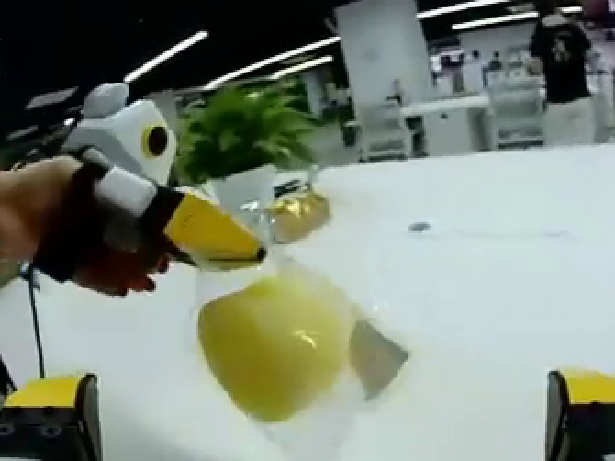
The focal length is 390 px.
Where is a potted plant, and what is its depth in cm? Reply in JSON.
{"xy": [248, 133], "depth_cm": 85.6}
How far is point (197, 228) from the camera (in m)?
0.193
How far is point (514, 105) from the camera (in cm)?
275.5
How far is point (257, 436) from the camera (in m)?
0.282
